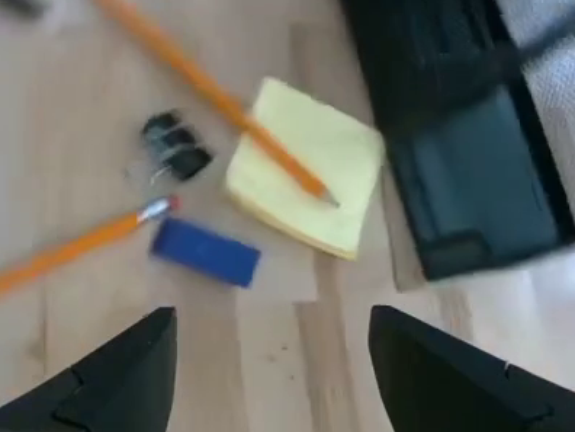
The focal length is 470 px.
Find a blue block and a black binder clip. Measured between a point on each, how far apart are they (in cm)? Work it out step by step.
Blue block: at (190, 246), depth ≈ 22.0 cm
Black binder clip: at (180, 156), depth ≈ 22.4 cm
Offset in the image plane ≈ 4.3 cm
Depth offset = 22.4 − 22.0 = 0.4 cm
Total distance = √(offset in the image plane² + depth offset²) = √(4.3² + 0.4²) = 4.3 cm
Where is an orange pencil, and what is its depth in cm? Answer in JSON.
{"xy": [143, 28], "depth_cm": 23.7}
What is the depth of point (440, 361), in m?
0.077
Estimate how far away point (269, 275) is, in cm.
23.4
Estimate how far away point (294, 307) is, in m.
0.234
